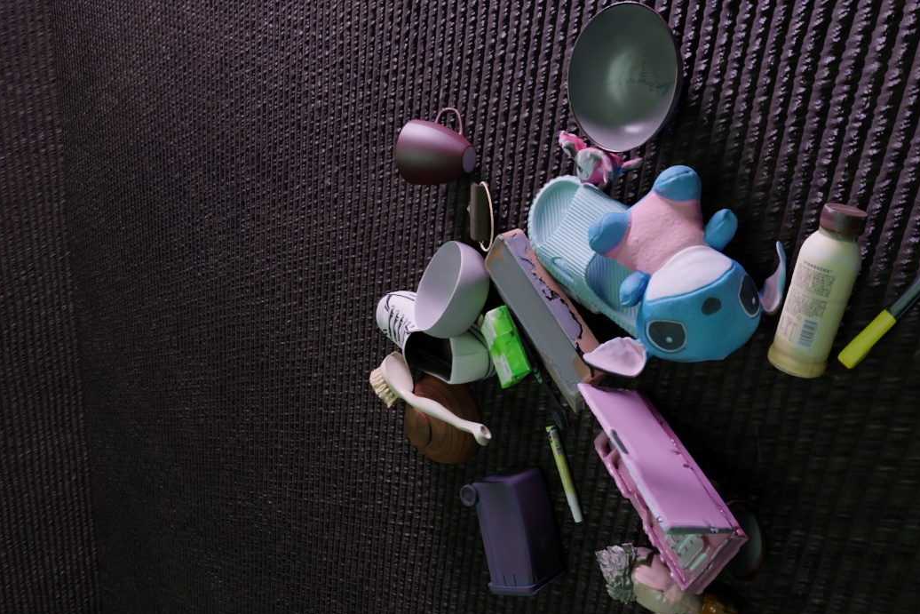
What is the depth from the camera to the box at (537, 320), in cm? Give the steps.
Opposite edges: (497, 235), (590, 383)
Physical span parallel to the image plane ~ 21.8 cm
Span in pixels = sqrt((590 - 497)**2 + (383 - 235)**2) = 175 px
Focal length ~ 810 px
Distance from the camera = focal length * physical span / span in pixels = 810 * 21.8 / 175 = 100.9 cm
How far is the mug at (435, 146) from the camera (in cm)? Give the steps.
Opposite edges: (397, 168), (470, 141)
Physical span parallel to the image plane ~ 10.5 cm
Span in pixels = sqrt((470 - 397)**2 + (168 - 141)**2) = 78 px
Distance from the camera = focal length * physical span / span in pixels = 810 * 10.5 / 78 = 109.0 cm
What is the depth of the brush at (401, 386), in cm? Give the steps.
Opposite edges: (383, 359), (485, 445)
Physical span parallel to the image plane ~ 18.8 cm
Span in pixels = sqrt((485 - 383)**2 + (445 - 359)**2) = 133 px
Distance from the camera = focal length * physical span / span in pixels = 810 * 18.8 / 133 = 114.5 cm
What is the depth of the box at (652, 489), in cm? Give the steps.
Opposite edges: (582, 384), (712, 580)
Physical span parallel to the image plane ~ 25.2 cm
Span in pixels = sqrt((712 - 582)**2 + (580 - 384)**2) = 235 px
Distance from the camera = focal length * physical span / span in pixels = 810 * 25.2 / 235 = 86.9 cm
